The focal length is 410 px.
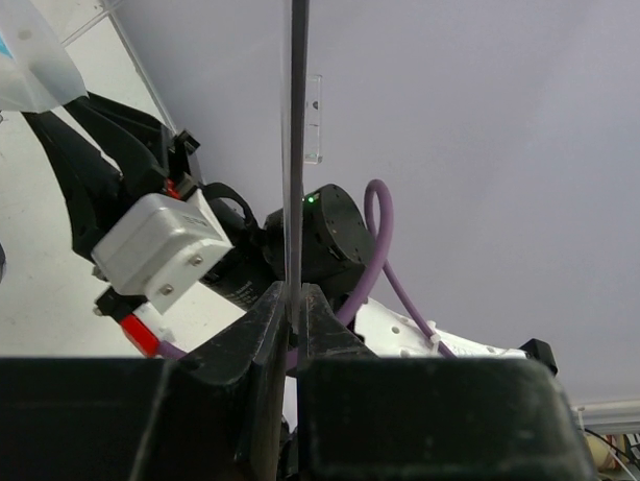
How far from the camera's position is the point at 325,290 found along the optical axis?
28.4 centimetres

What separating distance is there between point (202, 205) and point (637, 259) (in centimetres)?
66.6

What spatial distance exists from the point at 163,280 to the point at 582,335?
2.442 feet

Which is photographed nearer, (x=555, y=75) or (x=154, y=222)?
(x=154, y=222)

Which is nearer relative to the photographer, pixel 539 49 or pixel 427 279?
pixel 539 49

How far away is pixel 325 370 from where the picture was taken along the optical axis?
0.033 meters

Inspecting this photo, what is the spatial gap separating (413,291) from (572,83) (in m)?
0.393

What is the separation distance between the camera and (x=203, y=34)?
634 mm

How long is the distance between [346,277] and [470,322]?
1.784 feet

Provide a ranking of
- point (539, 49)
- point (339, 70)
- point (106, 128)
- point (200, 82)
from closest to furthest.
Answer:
1. point (106, 128)
2. point (539, 49)
3. point (339, 70)
4. point (200, 82)

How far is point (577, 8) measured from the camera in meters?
0.501

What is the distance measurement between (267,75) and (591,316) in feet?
2.142

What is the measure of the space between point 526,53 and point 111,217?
54.6cm

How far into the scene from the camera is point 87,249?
216mm

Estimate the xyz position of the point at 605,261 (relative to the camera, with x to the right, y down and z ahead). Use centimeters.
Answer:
(43.5, 3.2, 62.9)

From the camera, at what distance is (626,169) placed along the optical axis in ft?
1.855

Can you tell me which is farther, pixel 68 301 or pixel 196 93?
pixel 196 93

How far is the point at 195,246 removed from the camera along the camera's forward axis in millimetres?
177

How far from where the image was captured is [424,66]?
576 millimetres

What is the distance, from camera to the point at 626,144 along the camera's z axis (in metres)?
0.552

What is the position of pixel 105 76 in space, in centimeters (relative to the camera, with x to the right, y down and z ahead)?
(-29.7, -22.7, 55.8)

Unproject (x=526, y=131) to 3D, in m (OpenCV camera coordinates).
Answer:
(0.289, -0.152, 0.577)

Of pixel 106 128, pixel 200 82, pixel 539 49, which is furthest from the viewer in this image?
pixel 200 82
